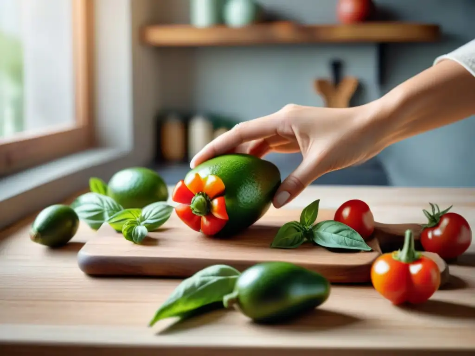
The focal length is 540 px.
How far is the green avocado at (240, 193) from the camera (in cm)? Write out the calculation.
Edge pixels: (184, 182), (280, 176)
True size ≈ 15.8 cm
Apparent size = sqrt((280 - 184)^2 + (182 - 176)^2) = 96 px
Depth = focal length * true size / apparent size = 540 * 15.8 / 96 = 88.9 cm
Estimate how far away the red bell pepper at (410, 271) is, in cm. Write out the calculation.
Edge pixels: (386, 299), (429, 258)
True size ≈ 7.2 cm
Apparent size = sqrt((429 - 386)^2 + (299 - 258)^2) = 59 px
Depth = focal length * true size / apparent size = 540 * 7.2 / 59 = 65.9 cm
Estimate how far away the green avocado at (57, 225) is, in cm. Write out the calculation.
Edge pixels: (31, 225), (78, 225)
True size ≈ 7.9 cm
Apparent size = 78 - 31 = 47 px
Depth = focal length * true size / apparent size = 540 * 7.9 / 47 = 90.8 cm
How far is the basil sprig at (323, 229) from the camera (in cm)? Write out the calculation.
Edge pixels: (270, 244), (371, 248)
True size ≈ 15.5 cm
Apparent size = sqrt((371 - 270)^2 + (248 - 244)^2) = 101 px
Depth = focal length * true size / apparent size = 540 * 15.5 / 101 = 82.9 cm
